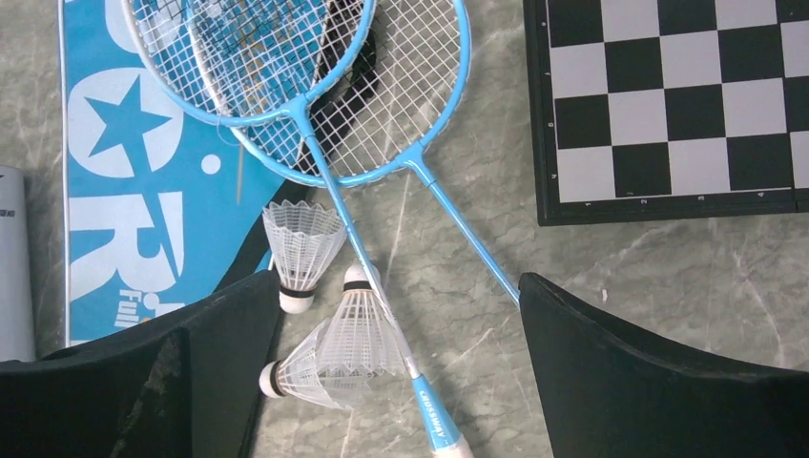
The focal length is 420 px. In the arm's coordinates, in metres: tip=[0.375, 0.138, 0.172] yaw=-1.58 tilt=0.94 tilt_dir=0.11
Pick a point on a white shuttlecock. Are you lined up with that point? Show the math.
White shuttlecock: at (304, 228)
Spot straight below the gripper: (441, 265)
Offset right in the picture ≈ -0.092 m
Offset up in the picture ≈ 0.027 m
Picture right, in the arm's axes = (cos(yaw), sin(yaw)) = (cos(-1.58), sin(-1.58)) = (-0.009, -1.000)
Picture up, in the arm's axes = (-sin(yaw), cos(yaw)) = (1.000, -0.009)
Move = offset right × picture right + offset up × picture up = -0.092 × (-0.009, -1.000) + 0.027 × (1.000, -0.009) = (0.028, 0.092) m
Target = tip + move = (0.375, 0.138) + (0.028, 0.092) = (0.403, 0.230) m
Length of the move = √(0.028² + 0.092²) = 0.096 m
Lined up (within 0.02 m)? 0.096 ≥ 0.02, so no
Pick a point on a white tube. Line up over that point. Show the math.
White tube: at (15, 269)
Spot straight below the gripper: (441, 265)
Offset right in the picture ≈ -0.356 m
Offset up in the picture ≈ -0.005 m
Picture right, in the arm's axes = (cos(yaw), sin(yaw)) = (cos(-1.58), sin(-1.58)) = (-0.009, -1.000)
Picture up, in the arm's axes = (-sin(yaw), cos(yaw)) = (1.000, -0.009)
Move = offset right × picture right + offset up × picture up = -0.356 × (-0.009, -1.000) + (-0.005) × (1.000, -0.009) = (-0.002, 0.356) m
Target = tip + move = (0.375, 0.138) + (-0.002, 0.356) = (0.373, 0.494) m
Length of the move = √((-0.002)² + 0.356²) = 0.356 m
Lined up before moving (within 0.02 m)? 0.356 ≥ 0.02, so no
